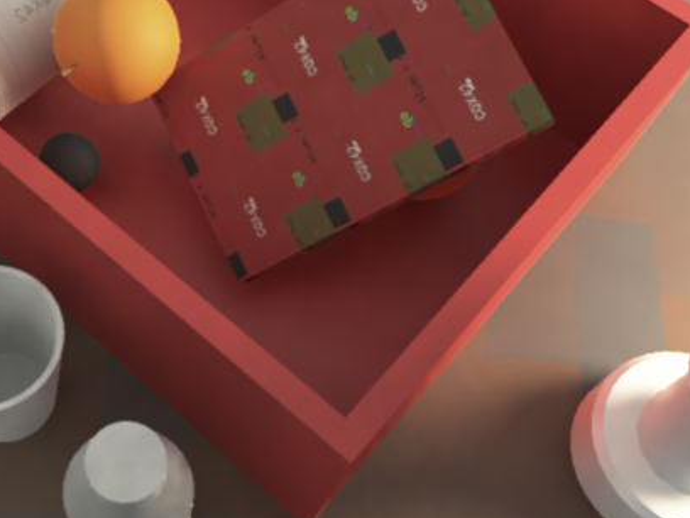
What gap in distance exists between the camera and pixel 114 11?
465 mm

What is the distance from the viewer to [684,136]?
63.0 centimetres

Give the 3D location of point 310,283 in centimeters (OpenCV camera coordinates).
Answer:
(-2.0, 1.3, 53.4)

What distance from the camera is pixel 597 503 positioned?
0.499 metres

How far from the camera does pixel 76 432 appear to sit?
474 mm

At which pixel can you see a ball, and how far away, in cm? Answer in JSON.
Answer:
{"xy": [71, 159], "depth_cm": 50.7}

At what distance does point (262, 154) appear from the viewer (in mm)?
505

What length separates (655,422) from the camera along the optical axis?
475mm

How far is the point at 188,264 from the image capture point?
0.526 meters

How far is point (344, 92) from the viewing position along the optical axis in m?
0.496

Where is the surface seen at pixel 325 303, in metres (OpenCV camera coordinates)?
(-0.011, 0.024, 0.530)

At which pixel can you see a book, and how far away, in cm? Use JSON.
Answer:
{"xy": [349, 100], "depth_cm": 49.5}
